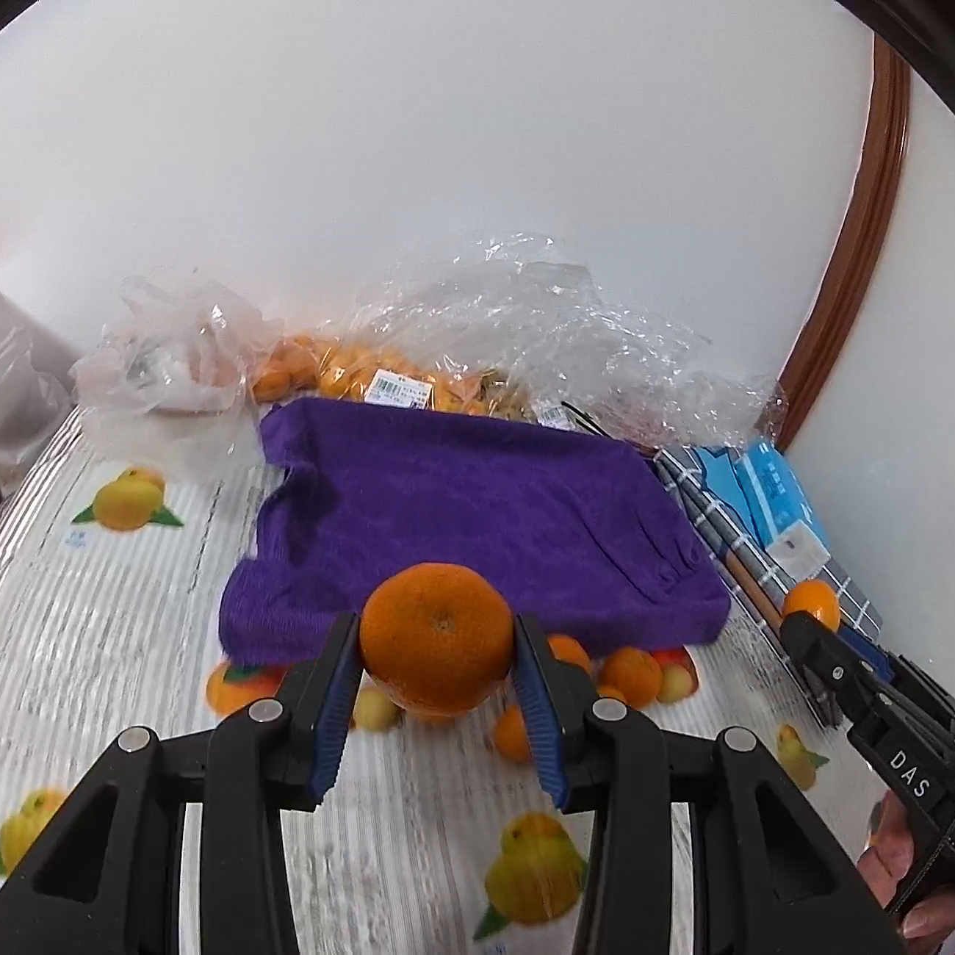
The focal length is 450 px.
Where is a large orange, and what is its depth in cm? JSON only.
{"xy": [436, 628], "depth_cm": 10.3}
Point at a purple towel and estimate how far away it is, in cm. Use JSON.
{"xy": [563, 519], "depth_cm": 37.1}
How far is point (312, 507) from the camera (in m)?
0.297
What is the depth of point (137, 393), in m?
0.240
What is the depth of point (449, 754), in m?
0.212
